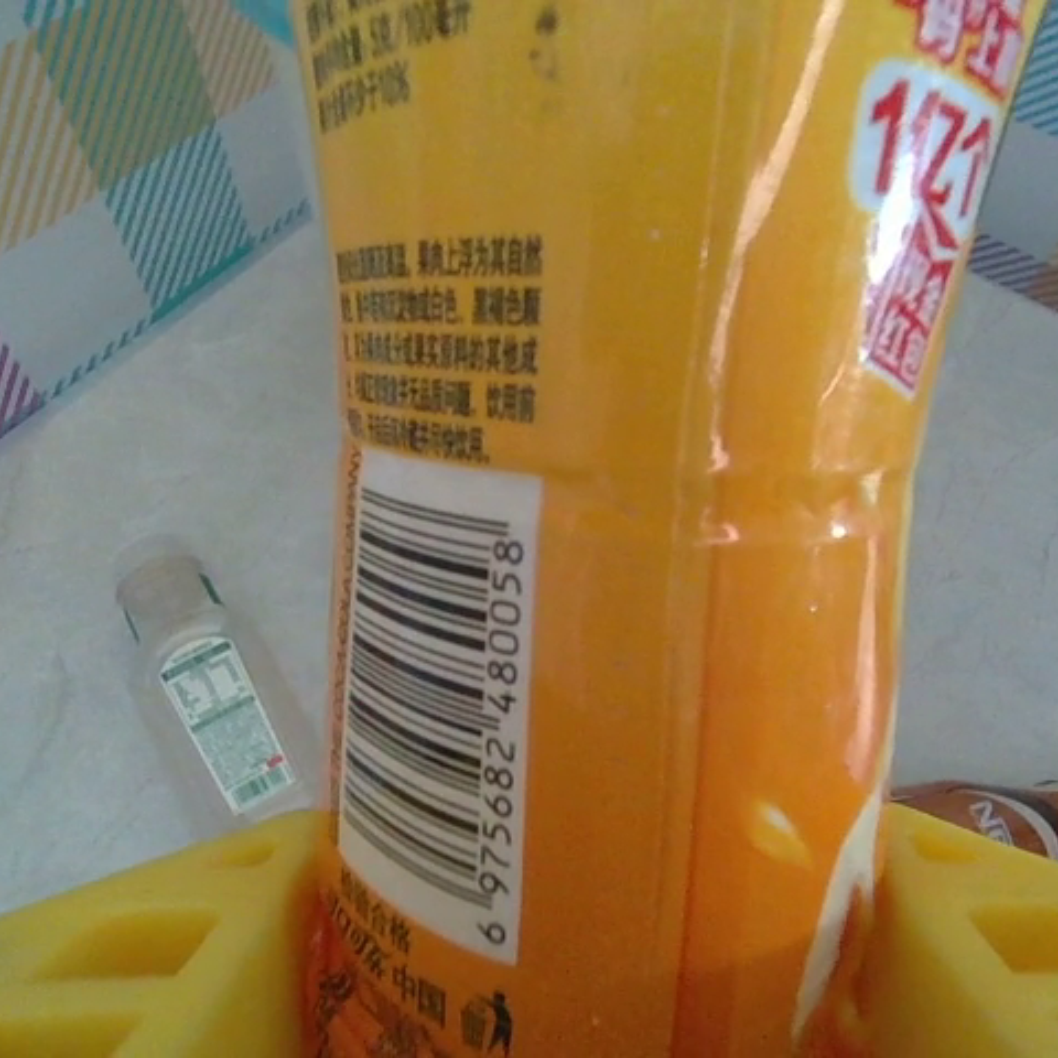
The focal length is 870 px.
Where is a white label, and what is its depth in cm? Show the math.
Pixel: (448, 538)
Endpoints: (426, 927), (448, 467)
Apparent size = √((448 - 426)² + (927 - 467)²) = 461 px
True size ≈ 3.3 cm
Depth = focal length × true size / apparent size = 870 × 3.3 / 461 = 6.2 cm
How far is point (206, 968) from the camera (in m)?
0.061
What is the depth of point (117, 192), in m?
0.486
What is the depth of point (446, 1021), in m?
0.062
